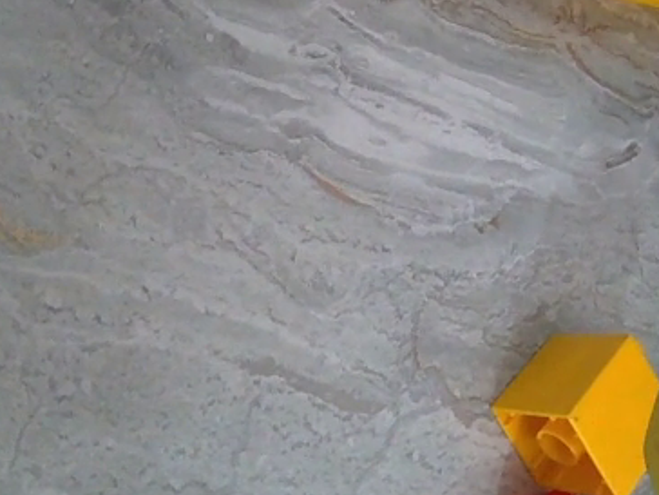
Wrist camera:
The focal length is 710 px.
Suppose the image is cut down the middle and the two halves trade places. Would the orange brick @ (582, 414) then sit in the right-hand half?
no

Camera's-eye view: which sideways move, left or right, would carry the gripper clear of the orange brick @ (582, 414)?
left

